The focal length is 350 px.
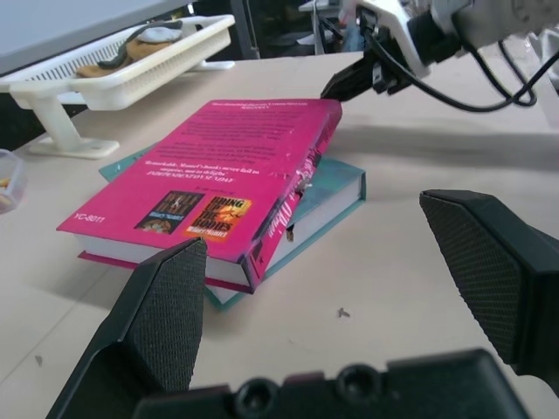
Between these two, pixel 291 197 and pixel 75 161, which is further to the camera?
pixel 75 161

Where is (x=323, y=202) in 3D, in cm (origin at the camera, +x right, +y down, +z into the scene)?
(3.6, -0.6, 28.2)

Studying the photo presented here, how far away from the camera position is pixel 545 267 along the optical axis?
0.198 ft

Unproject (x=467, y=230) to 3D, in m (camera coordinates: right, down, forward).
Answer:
(0.043, 0.005, 0.079)

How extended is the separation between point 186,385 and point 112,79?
0.444m

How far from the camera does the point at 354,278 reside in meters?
0.243

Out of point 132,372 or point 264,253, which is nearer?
point 132,372

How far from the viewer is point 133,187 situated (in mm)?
273

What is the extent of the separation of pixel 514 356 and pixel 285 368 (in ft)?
0.484

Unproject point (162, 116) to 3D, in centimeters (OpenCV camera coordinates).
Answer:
(-18.1, -14.7, 53.3)

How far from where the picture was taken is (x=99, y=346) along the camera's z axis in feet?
0.203

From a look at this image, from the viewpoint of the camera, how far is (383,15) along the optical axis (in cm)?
28.8

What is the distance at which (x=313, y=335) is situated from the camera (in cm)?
21.0

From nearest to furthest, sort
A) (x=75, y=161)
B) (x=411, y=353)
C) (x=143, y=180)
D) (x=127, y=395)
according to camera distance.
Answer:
(x=127, y=395) < (x=411, y=353) < (x=143, y=180) < (x=75, y=161)

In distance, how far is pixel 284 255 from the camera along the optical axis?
256mm

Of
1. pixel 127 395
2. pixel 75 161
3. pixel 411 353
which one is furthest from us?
pixel 75 161

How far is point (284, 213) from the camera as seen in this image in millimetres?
237

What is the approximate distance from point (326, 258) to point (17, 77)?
1.788 ft

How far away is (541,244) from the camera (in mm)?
65

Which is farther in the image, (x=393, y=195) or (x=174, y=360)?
(x=393, y=195)

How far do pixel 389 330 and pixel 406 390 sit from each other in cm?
17.9

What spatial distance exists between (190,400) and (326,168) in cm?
27.2

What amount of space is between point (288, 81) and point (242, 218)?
422mm
